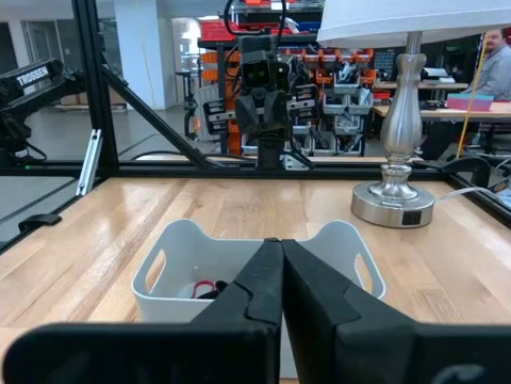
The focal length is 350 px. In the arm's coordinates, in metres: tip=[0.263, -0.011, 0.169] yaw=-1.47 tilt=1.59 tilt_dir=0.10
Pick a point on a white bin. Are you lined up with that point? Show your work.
White bin: at (202, 257)
Where the gripper would land if lowered vertically: below the picture
Gap right in the picture ≈ -0.057 m
Gap up in the picture ≈ 0.224 m
Picture right, in the arm's axes = (cos(yaw), sin(yaw)) = (cos(-1.47), sin(-1.47)) = (0.101, -0.995)
Picture up, in the arm's axes = (-sin(yaw), cos(yaw)) = (0.995, 0.101)
Move = gap right · picture right + gap up · picture up = -0.057 · (0.101, -0.995) + 0.224 · (0.995, 0.101) = (0.217, 0.079) m
Goal = tip + move = (0.263, -0.011) + (0.217, 0.079) = (0.480, 0.068) m
Length of the move = √(0.217² + 0.079²) = 0.231 m
Lined up (within 0.02 m)? 0.231 ≥ 0.02, so no
